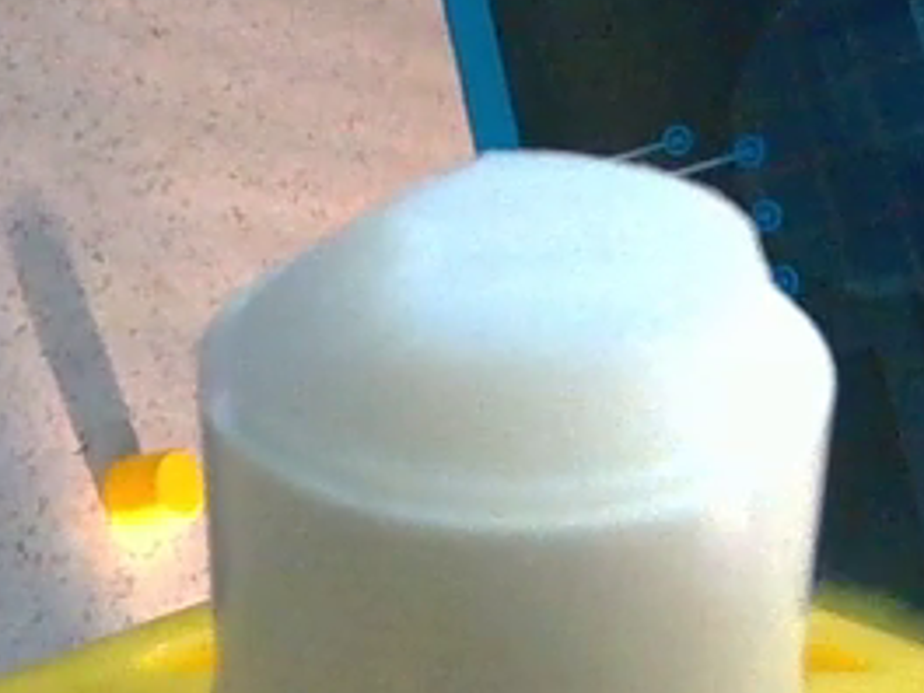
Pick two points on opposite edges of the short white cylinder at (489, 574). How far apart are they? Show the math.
True span ≈ 2.4 cm
Edge pixels: (215, 574), (810, 574)
Span in pixels = 810 - 215 = 595 px
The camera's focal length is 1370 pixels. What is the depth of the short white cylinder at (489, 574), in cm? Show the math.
Depth = focal length · true span / span in pixels = 1370 · 2.4 / 595 = 5.5 cm
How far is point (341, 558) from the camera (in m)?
0.05
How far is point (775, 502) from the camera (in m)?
0.05
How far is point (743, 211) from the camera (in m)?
0.75
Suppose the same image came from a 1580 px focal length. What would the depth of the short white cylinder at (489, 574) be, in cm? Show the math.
Depth = focal length · true span / span in pixels = 1580 · 2.4 / 595 = 6.4 cm
